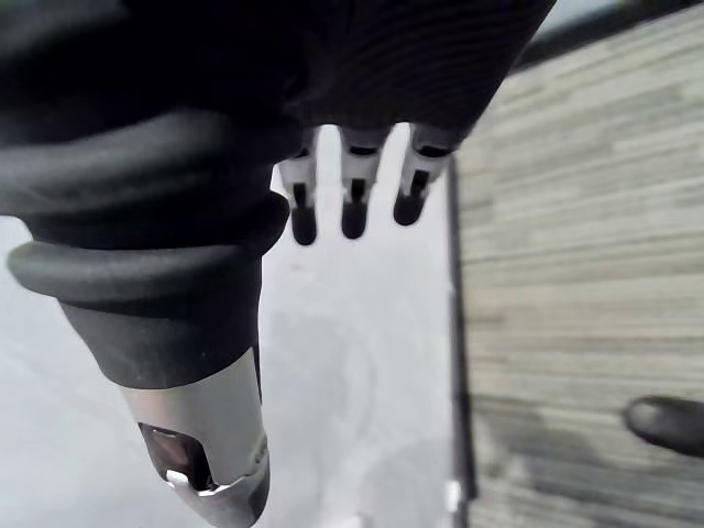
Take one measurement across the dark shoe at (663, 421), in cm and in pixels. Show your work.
True size ≈ 6.8 cm
Edge pixels: (660, 447), (668, 396)
Apparent size = sqrt((668 - 660)^2 + (447 - 396)^2) = 52 px
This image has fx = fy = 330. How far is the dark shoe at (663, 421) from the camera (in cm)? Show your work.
Depth = focal length * true size / apparent size = 330 * 6.8 / 52 = 43.2 cm
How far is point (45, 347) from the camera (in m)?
0.171
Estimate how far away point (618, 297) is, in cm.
49.8
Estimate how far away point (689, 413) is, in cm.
41.9
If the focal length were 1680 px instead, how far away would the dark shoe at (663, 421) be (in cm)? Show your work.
Depth = focal length * true size / apparent size = 1680 * 6.8 / 52 = 219.7 cm
